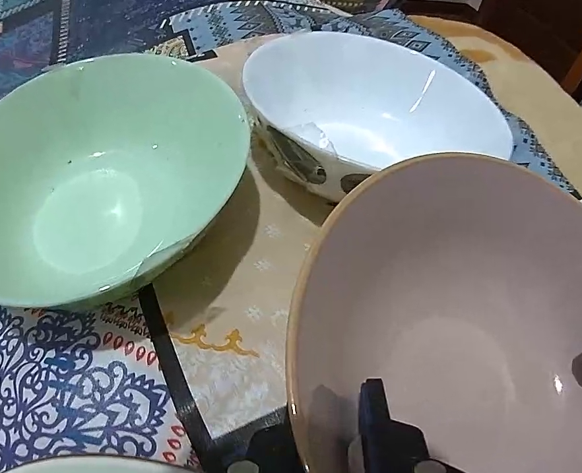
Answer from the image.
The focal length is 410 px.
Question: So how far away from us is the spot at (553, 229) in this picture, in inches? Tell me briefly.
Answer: Estimated at 5.6 in.

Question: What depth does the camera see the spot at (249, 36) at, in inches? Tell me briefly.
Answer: 14.5 in.

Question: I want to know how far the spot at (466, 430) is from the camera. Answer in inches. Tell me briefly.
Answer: Close to 5.1 in.

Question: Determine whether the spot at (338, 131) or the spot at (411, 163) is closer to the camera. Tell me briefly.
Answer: The nearer one is the spot at (411, 163).

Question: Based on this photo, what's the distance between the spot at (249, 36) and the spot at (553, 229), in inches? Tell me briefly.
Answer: Around 13.2 in, point to point.

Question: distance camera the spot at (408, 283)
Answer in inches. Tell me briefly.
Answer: That's 5.7 in.

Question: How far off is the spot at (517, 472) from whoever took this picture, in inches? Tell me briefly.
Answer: Maybe 4.6 in.

